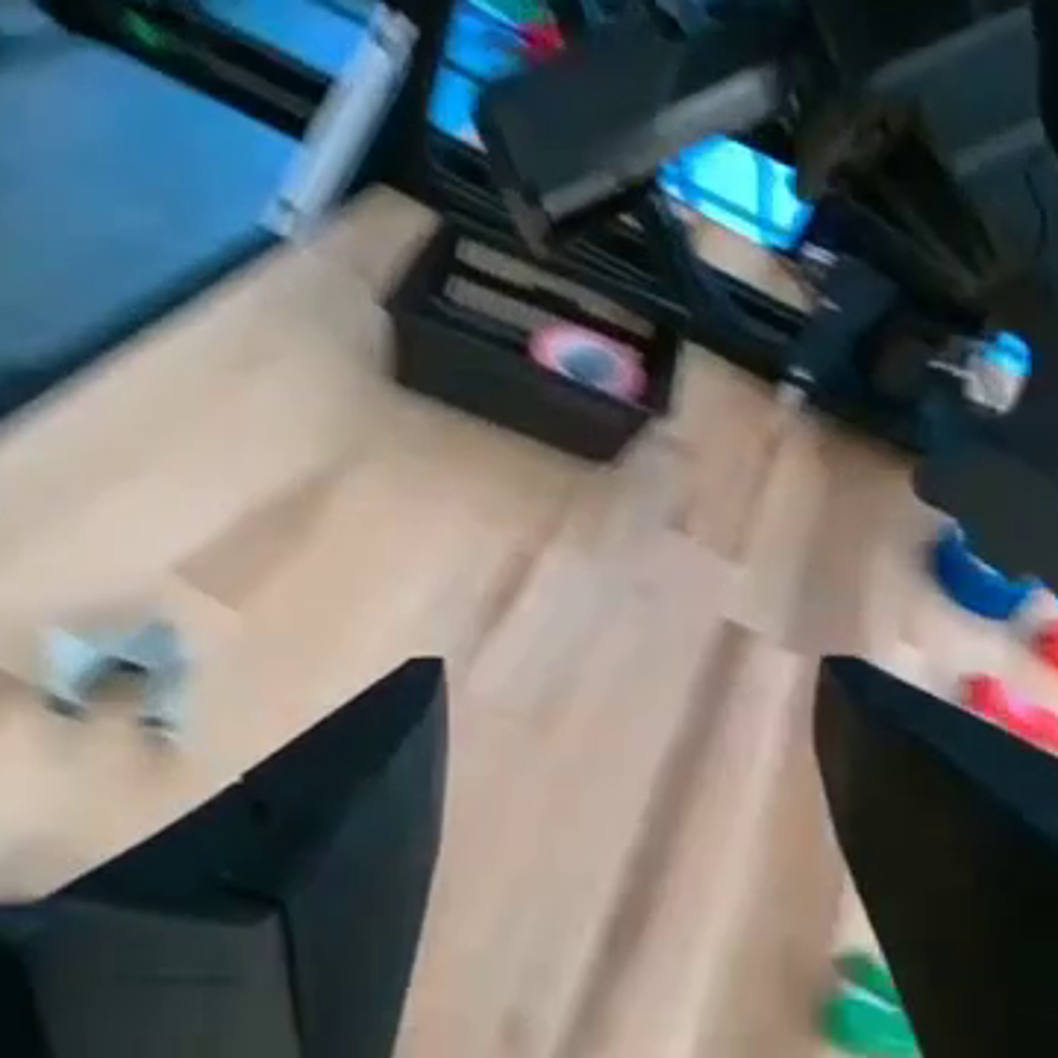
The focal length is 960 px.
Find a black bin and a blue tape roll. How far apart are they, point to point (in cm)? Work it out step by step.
Black bin: pixel (474, 295), depth ≈ 57.2 cm
Blue tape roll: pixel (985, 603), depth ≈ 53.2 cm
Difference in the image plane ≈ 34.2 cm
Depth difference = 57.2 - 53.2 = 4.0 cm
Straight-line distance = √(difference in the image plane² + depth difference²) = √(34.2² + 4.0²) = 34.4 cm
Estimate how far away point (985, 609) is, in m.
0.53
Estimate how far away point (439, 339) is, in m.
0.48
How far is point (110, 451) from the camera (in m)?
0.42
